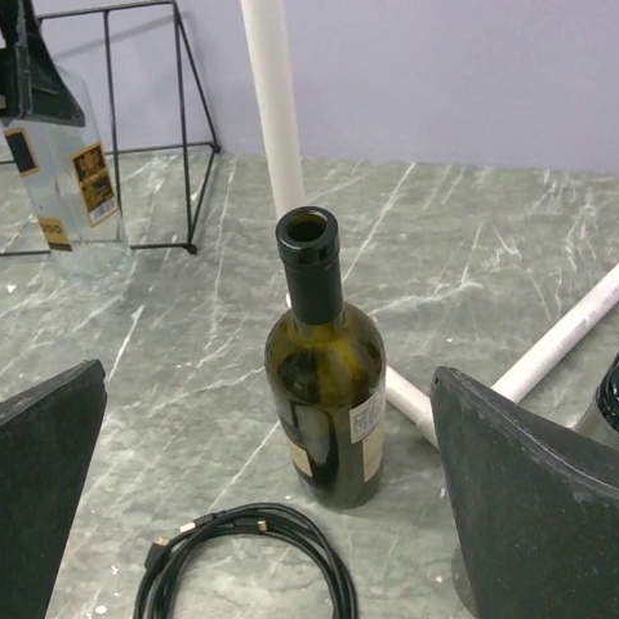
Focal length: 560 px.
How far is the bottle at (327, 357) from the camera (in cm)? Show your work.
Actual span ≈ 7.1 cm
Edges: (265, 357), (384, 357)
Apparent span = 384 - 265 = 119 px
Depth = focal length × actual span / apparent span = 560 × 7.1 / 119 = 33.4 cm
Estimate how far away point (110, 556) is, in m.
0.466
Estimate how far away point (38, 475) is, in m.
0.110
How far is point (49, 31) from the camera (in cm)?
69.8
